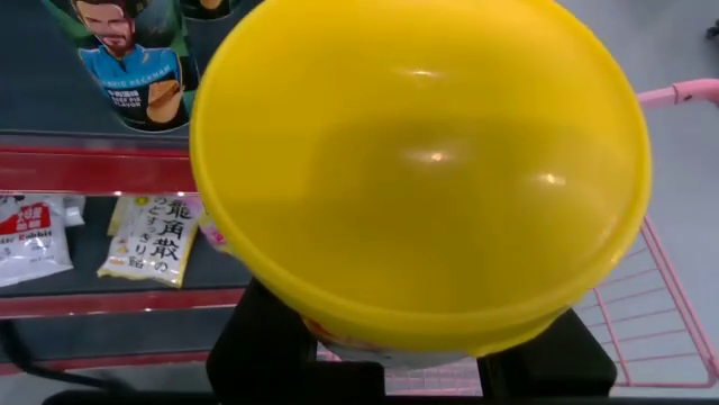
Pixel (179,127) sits 272 millimeters from the camera.
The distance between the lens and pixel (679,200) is 1688 millimeters.
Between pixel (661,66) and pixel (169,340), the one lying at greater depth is pixel (661,66).
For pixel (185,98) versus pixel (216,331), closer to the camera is pixel (185,98).
